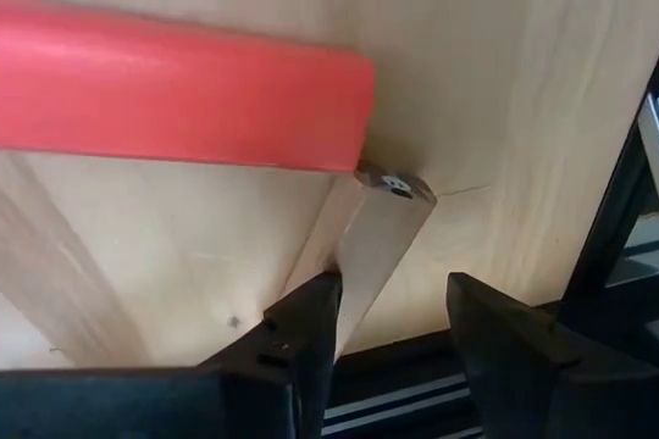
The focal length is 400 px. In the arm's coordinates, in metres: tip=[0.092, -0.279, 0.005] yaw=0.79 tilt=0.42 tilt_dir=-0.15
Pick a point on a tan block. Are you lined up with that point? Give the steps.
Tan block: at (372, 232)
Where the gripper would land: (390, 285)
Error right in the picture: about -0.006 m
Error up in the picture: about 0.020 m
Picture right, in the arm's axes = (cos(yaw), sin(yaw)) = (cos(0.79), sin(0.79)) = (0.704, 0.710)
Picture up, in the arm's axes = (-sin(yaw), cos(yaw)) = (-0.710, 0.704)
Move = error right * picture right + error up * picture up = -0.006 * (0.704, 0.710) + 0.020 * (-0.710, 0.704) = (-0.018, 0.010) m
Goal = tip + move = (0.092, -0.279) + (-0.018, 0.010) = (0.074, -0.269) m
Distance to move = sqrt((-0.018)^2 + 0.010^2) = 0.021 m
Lined up (within 0.02 m)? 0.021 >= 0.02, so no
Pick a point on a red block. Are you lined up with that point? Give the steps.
Red block: at (159, 104)
Where the gripper would land: (390, 285)
Error right in the picture: about -0.045 m
Error up in the picture: about 0.057 m
Picture right, in the arm's axes = (cos(yaw), sin(yaw)) = (cos(0.79), sin(0.79)) = (0.704, 0.710)
Picture up, in the arm's axes = (-sin(yaw), cos(yaw)) = (-0.710, 0.704)
Move = error right * picture right + error up * picture up = -0.045 * (0.704, 0.710) + 0.057 * (-0.710, 0.704) = (-0.072, 0.008) m
Goal = tip + move = (0.092, -0.279) + (-0.072, 0.008) = (0.020, -0.271) m
Distance to move = sqrt((-0.072)^2 + 0.008^2) = 0.072 m
Lined up (within 0.02 m)? 0.072 >= 0.02, so no
